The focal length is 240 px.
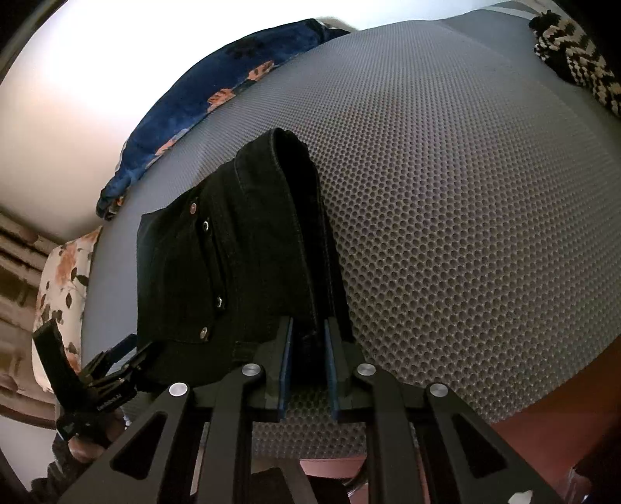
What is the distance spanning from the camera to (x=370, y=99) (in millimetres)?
212

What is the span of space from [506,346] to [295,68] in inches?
18.89

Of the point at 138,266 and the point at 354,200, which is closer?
the point at 354,200

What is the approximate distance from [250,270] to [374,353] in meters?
0.093

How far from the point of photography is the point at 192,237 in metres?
0.184

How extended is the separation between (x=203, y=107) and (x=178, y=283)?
41.0cm

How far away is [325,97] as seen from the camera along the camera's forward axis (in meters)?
0.250

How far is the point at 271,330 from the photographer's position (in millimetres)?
135

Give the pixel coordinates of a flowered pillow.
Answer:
(62, 279)

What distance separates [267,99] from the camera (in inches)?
12.54

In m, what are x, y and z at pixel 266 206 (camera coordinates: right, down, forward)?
(-0.027, -0.035, 0.146)

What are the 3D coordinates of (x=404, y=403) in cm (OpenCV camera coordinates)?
(3.2, 4.7, 6.5)

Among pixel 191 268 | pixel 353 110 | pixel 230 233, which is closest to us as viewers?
pixel 230 233

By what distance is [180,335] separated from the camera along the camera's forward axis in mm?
180

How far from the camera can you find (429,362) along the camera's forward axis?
11.4cm

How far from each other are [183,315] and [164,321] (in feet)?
0.113

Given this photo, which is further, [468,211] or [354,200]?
[354,200]

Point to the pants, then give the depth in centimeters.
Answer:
(248, 248), 15.3 centimeters

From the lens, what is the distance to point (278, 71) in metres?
0.348
